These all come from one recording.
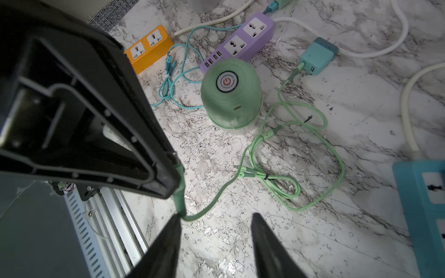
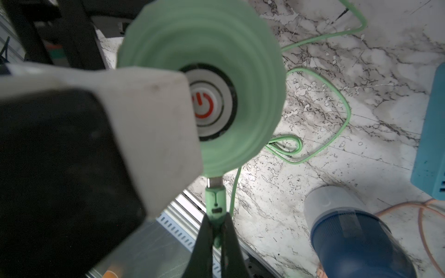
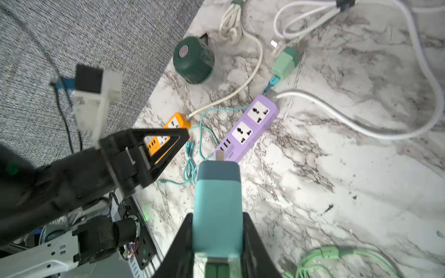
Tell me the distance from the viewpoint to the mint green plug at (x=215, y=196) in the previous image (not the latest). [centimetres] about 8.1cm
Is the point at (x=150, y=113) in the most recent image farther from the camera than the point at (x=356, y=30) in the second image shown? yes
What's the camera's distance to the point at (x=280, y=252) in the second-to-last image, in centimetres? about 32.3cm
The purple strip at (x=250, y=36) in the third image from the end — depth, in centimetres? about 30.4cm
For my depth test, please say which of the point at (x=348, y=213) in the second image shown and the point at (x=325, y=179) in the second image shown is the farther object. the point at (x=325, y=179) in the second image shown
